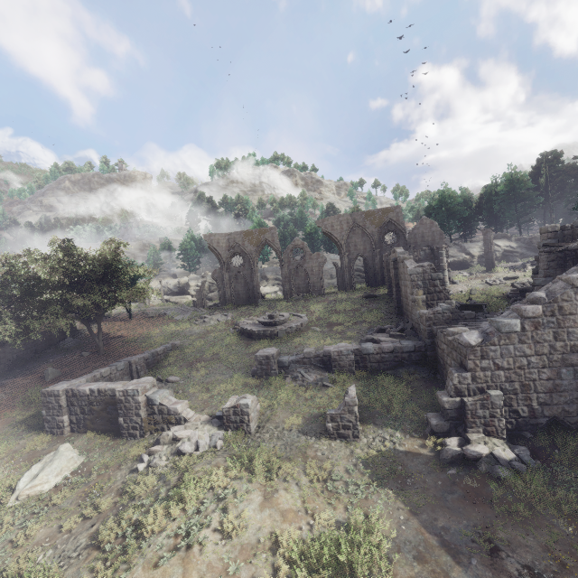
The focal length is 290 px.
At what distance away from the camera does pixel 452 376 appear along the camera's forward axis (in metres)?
11.5

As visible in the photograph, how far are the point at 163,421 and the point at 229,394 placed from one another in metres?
3.77

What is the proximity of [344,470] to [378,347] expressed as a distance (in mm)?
7530

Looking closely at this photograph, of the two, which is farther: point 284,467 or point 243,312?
point 243,312

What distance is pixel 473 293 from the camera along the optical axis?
26.0 m

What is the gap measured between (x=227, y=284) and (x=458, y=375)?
3113 centimetres

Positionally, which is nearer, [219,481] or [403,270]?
[219,481]

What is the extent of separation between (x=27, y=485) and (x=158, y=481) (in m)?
5.56

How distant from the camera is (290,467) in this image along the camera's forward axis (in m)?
10.4

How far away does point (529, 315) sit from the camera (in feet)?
34.9

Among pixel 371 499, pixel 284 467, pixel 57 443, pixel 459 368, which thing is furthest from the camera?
pixel 57 443

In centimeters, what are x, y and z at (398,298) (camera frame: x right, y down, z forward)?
(941, 81, 2478)

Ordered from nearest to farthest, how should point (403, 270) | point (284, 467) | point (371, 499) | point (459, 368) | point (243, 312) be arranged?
1. point (371, 499)
2. point (284, 467)
3. point (459, 368)
4. point (403, 270)
5. point (243, 312)

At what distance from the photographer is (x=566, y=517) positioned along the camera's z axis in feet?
26.3

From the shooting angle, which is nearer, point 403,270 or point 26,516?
point 26,516

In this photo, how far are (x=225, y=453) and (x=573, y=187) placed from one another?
6506 cm

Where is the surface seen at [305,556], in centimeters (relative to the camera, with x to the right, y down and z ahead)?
(45, 722, 779)

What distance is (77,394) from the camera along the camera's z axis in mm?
14844

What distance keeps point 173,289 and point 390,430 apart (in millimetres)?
53809

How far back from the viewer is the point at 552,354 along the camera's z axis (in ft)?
34.9

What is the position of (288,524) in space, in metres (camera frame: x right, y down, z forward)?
(-0.01, 6.97, 8.56)

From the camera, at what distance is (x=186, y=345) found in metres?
25.4

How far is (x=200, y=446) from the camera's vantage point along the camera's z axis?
11.8 m
